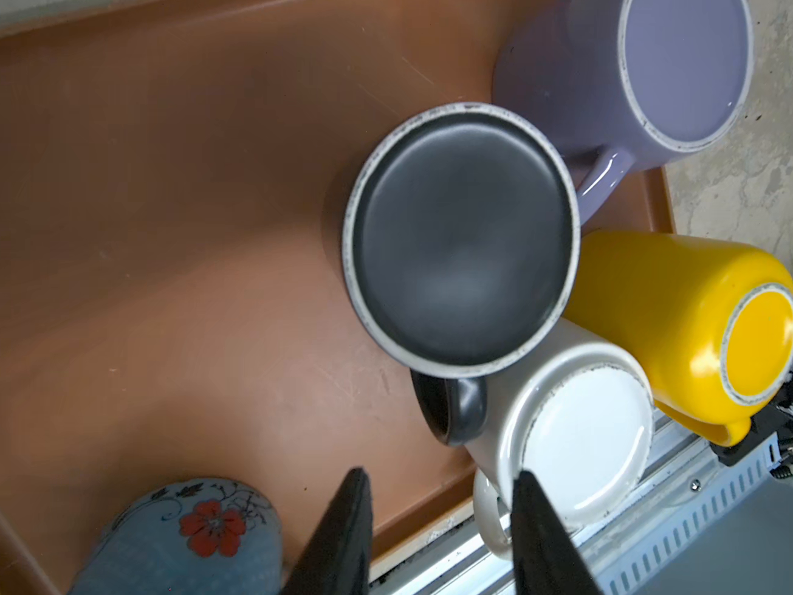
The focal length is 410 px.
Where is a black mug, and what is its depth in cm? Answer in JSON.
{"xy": [463, 239], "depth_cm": 12.9}
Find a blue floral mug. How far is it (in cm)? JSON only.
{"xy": [178, 555], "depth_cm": 15.6}
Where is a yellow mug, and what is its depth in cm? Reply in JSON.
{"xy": [683, 315], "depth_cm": 17.4}
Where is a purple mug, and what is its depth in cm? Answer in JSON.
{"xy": [683, 42], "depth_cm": 15.9}
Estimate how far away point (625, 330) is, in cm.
19.6
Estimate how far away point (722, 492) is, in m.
0.344
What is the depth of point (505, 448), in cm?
16.4
